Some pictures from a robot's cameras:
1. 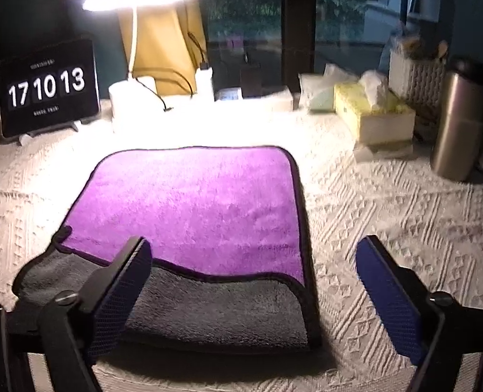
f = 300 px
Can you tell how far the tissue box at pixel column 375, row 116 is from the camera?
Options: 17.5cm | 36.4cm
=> 36.4cm
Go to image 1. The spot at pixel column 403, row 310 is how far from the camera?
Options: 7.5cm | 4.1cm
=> 7.5cm
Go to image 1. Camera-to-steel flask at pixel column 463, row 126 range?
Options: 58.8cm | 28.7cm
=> 28.7cm
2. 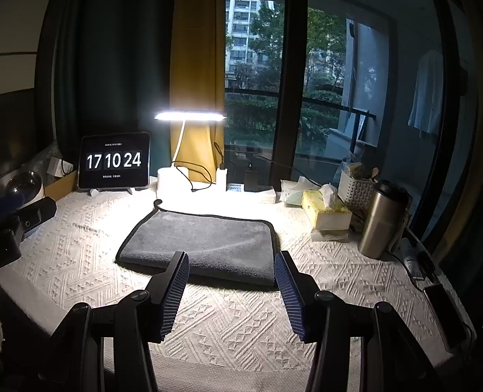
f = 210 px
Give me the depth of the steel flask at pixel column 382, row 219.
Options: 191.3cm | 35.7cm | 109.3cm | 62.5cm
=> 35.7cm
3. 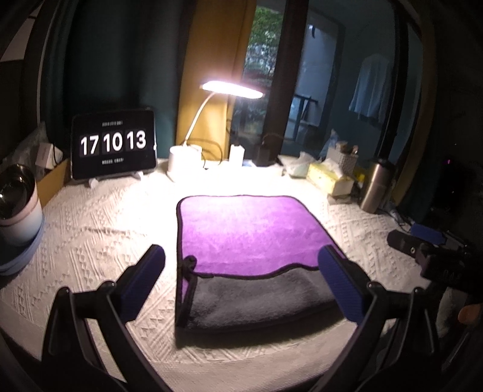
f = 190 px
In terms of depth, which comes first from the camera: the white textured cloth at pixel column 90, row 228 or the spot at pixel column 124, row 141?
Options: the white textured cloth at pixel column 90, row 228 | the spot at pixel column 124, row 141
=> the white textured cloth at pixel column 90, row 228
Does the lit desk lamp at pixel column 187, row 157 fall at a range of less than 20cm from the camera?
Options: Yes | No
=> No
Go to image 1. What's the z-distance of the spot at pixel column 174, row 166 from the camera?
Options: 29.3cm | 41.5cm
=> 41.5cm
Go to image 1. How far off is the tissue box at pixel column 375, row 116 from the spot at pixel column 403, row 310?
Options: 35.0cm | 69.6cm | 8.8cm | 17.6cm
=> 35.0cm
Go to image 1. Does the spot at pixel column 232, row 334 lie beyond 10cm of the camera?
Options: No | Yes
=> Yes
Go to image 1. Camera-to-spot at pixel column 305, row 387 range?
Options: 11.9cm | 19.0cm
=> 19.0cm
